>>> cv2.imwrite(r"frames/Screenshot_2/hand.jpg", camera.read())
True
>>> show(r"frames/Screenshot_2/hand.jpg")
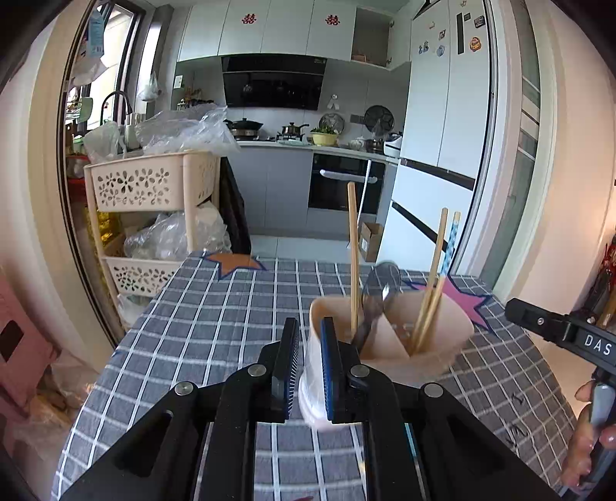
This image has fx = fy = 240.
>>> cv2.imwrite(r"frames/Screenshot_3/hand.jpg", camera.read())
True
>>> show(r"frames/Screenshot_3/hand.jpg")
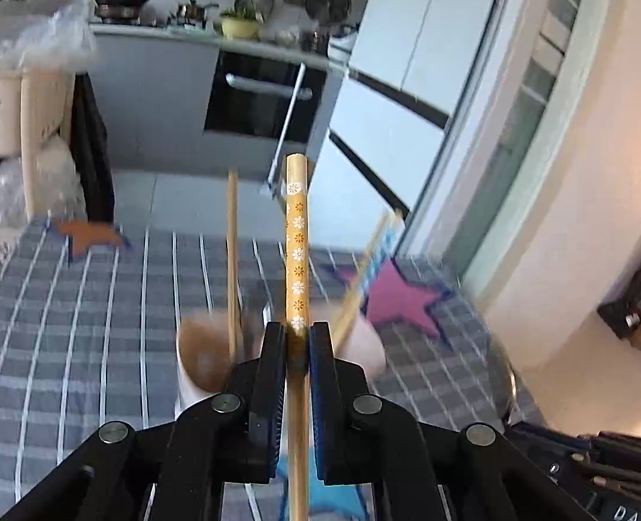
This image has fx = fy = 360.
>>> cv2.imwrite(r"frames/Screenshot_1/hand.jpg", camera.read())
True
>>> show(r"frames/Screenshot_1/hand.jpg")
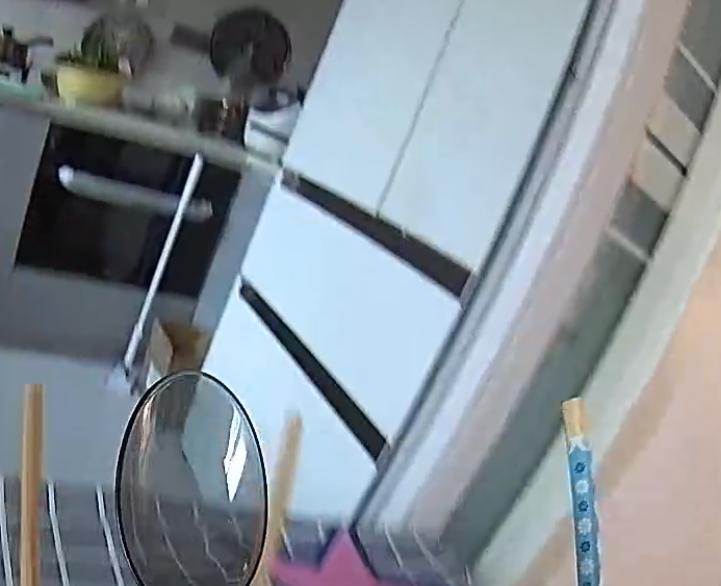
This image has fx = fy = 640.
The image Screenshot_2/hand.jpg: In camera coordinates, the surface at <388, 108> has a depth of 195.6 centimetres.
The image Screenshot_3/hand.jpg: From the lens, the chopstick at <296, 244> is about 13.9 centimetres away.
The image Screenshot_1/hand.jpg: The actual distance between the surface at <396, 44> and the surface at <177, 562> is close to 122.0 centimetres.
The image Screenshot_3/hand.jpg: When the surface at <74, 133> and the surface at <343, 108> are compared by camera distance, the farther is the surface at <343, 108>.
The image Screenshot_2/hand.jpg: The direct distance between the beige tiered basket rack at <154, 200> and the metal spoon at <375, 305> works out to 57.8 centimetres.
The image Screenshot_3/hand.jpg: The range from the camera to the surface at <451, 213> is 65.9 centimetres.
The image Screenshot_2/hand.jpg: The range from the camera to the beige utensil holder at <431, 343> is 22.5 centimetres.
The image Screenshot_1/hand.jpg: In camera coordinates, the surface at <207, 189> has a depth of 189.1 centimetres.
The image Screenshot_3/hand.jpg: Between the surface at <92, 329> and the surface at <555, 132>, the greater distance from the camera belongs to the surface at <555, 132>.
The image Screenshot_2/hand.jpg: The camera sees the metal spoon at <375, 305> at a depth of 21.0 centimetres.
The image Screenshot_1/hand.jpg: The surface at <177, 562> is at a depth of 11.8 centimetres.
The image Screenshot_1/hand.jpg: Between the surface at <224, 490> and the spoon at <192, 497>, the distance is 0.7 centimetres.
